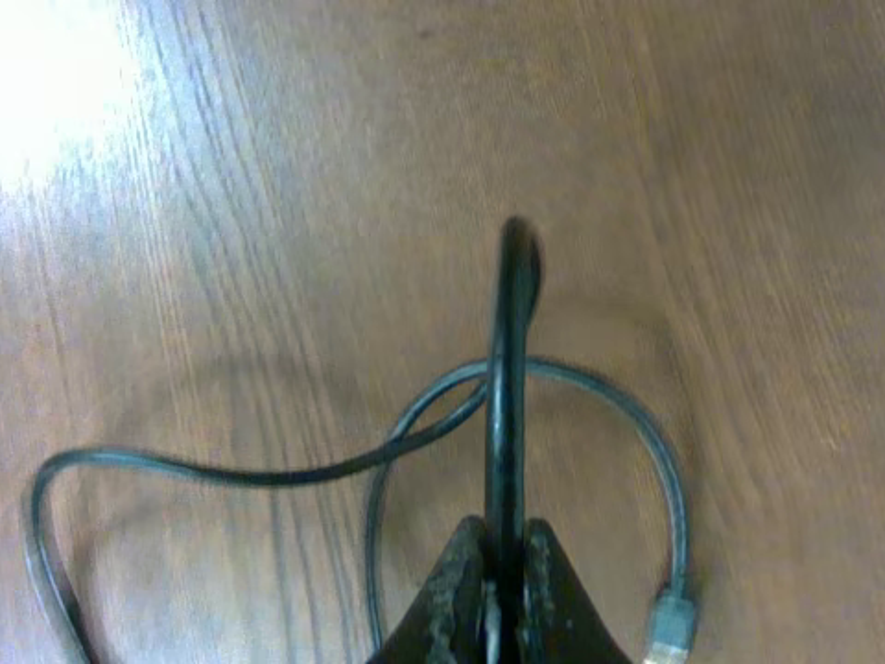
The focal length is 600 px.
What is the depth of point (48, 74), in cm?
24.6
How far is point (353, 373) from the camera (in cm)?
22.8
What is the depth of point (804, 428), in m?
0.22
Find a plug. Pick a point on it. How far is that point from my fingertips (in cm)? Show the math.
Where the fingertips would meet: at (509, 551), depth ≈ 9.5 cm
Plug: at (673, 611), depth ≈ 21.1 cm
Forward = object depth − fingertip depth = 21.1 − 9.5 = 11.6 cm
Right of the fingertips ≈ 5.8 cm
Down from the fingertips ≈ 6.5 cm
Distance = √(forward² + right² + down²) = √(11.6² + 5.8² + 6.5²) = 14.5 cm
